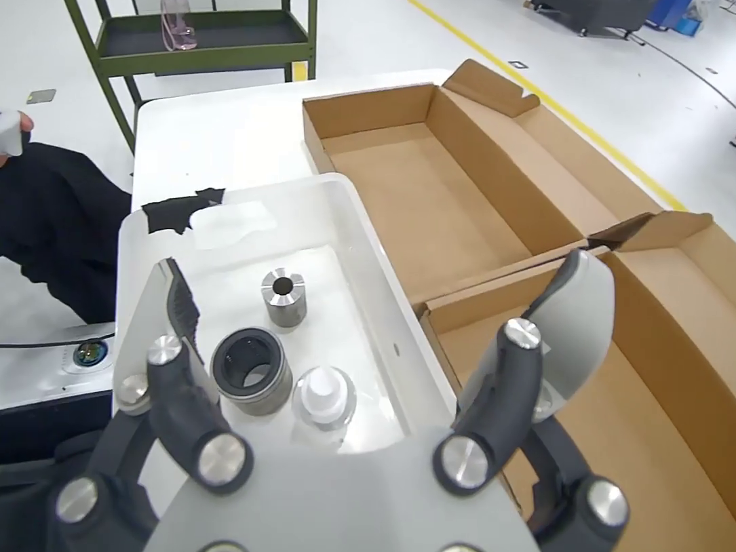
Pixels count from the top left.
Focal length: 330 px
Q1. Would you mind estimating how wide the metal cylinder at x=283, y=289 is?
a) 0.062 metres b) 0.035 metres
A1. b

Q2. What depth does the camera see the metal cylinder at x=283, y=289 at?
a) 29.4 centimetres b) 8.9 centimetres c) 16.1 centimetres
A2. a

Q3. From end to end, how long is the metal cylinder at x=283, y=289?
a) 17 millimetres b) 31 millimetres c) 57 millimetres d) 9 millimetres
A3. c

